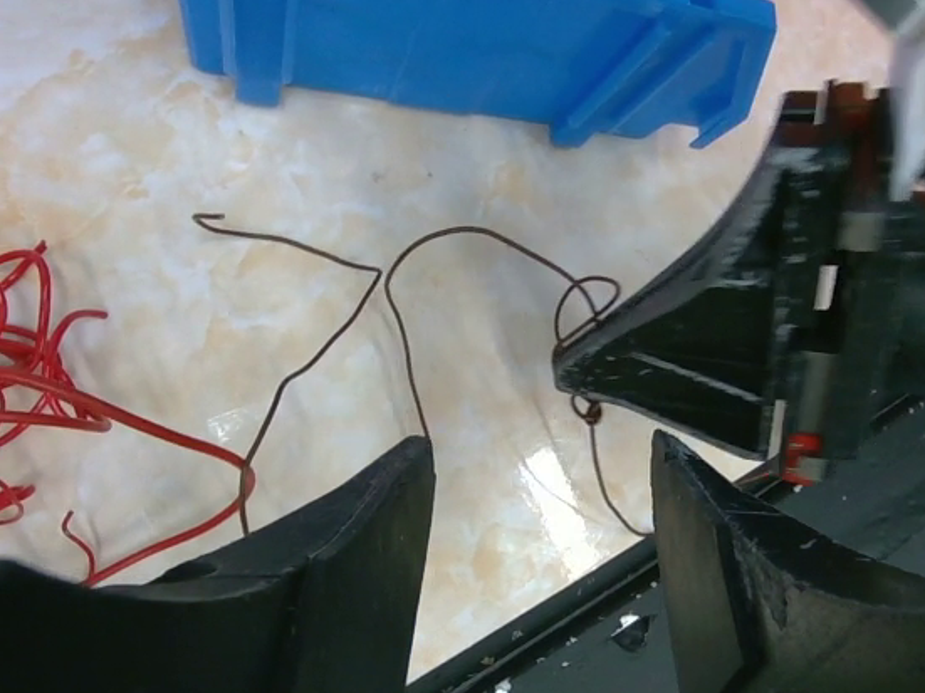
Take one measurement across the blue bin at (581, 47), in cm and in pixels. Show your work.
Actual span ≈ 21.6 cm
Opposite edges: (190, 55), (768, 55)
Apparent span = 768 - 190 = 578 px
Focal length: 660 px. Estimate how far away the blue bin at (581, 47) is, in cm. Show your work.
Depth = focal length * actual span / apparent span = 660 * 21.6 / 578 = 24.7 cm
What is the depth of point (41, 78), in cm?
23.5
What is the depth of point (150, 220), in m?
0.243
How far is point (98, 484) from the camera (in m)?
0.227
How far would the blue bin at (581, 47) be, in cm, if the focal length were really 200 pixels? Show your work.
Depth = focal length * actual span / apparent span = 200 * 21.6 / 578 = 7.5 cm
